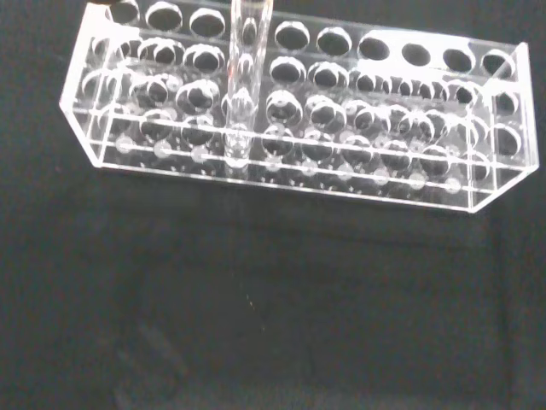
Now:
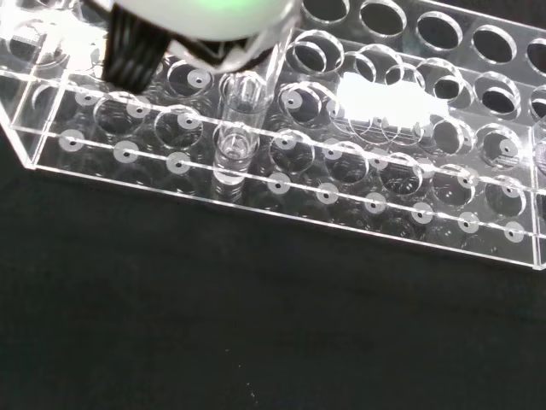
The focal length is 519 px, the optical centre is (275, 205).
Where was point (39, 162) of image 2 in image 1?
[104, 162]
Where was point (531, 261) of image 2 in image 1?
[467, 207]
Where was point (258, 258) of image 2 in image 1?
[262, 219]
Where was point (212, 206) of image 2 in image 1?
[226, 184]
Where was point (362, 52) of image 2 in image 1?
[319, 70]
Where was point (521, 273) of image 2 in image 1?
[460, 216]
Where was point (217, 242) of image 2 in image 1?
[231, 209]
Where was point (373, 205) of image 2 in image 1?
[343, 175]
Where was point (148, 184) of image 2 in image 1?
[180, 171]
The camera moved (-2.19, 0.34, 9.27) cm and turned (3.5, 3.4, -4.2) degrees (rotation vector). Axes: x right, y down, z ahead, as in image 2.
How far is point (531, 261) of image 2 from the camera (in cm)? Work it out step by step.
Match in image 1: (467, 207)
Lens distortion: small
Corrected for the turn = (467, 207) rotated by (-3.5, -3.4, 4.2) degrees = (431, 251)
Parallax in x = 431 - 531 = -100 px
Pixels from centre = 431 - 275 = 156 px
Depth = (focal length * move right - pixels from centre * move ahead) / parallax = (519 * (-2.19) - 156 * 9.27) / (-100) = (-1136.61 - 1446.12) / (-100) = -2582.73 / (-100) = 25.8 cm
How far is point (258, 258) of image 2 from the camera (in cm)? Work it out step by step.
Match in image 1: (262, 219)
Lens distortion: small
Corrected for the turn = (262, 219) rotated by (-3.5, -3.4, 4.2) degrees = (229, 249)
Parallax in x = 229 - 258 = -29 px
Pixels from centre = 229 - 275 = -46 px
Depth = (focal length * move right - pixels from centre * move ahead) / parallax = (519 * (-2.19) - (-46) * 9.27) / (-29) = (-1136.61 - (-426.42)) / (-29) = -710.19 / (-29) = 24.5 cm
